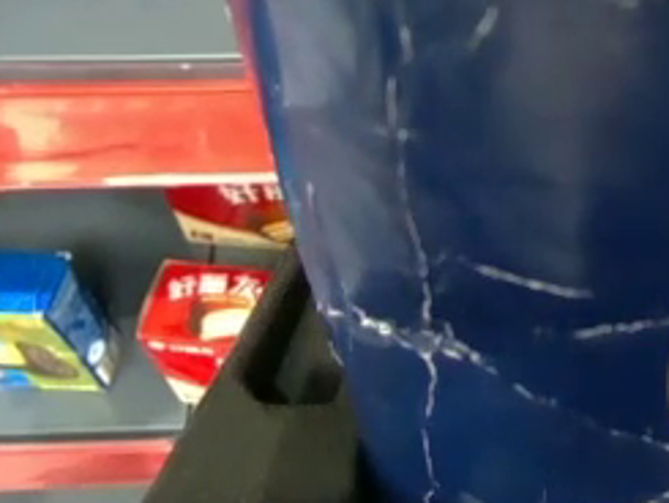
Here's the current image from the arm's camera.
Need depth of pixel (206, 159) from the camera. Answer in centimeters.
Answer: 34.2
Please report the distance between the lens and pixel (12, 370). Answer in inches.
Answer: 26.8
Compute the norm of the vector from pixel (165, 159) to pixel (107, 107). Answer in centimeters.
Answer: 2.7
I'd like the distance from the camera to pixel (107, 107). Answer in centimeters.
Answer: 33.3
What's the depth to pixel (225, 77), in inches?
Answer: 12.9
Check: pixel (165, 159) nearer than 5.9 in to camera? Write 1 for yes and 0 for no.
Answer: 0
